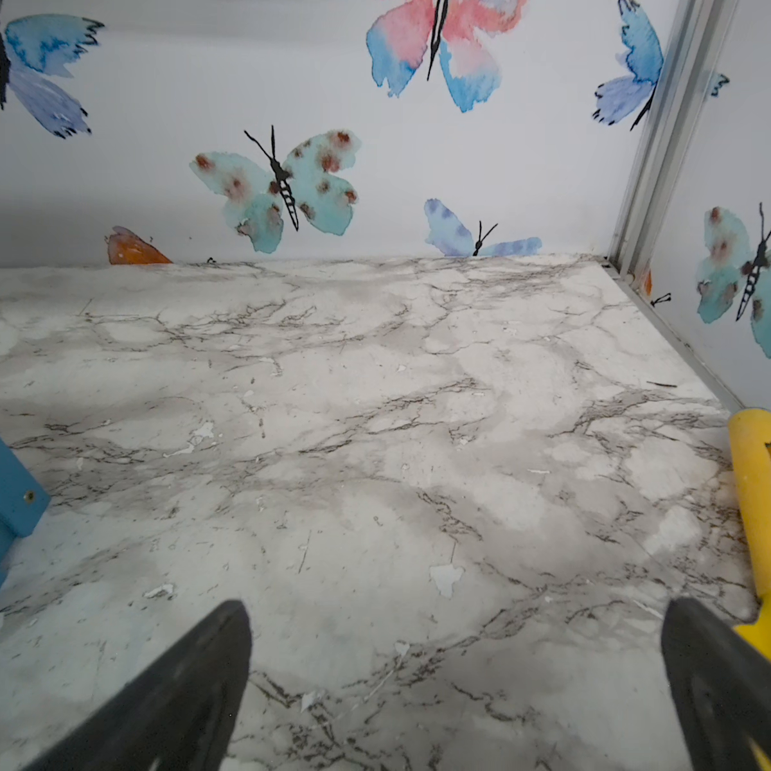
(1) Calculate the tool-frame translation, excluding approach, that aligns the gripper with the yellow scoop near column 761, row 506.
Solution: Right: 6.2 in; down: 2.4 in
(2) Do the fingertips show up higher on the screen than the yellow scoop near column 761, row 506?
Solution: No
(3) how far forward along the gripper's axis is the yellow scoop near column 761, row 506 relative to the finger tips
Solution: 4.2 in
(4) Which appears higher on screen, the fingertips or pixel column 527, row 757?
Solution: The fingertips
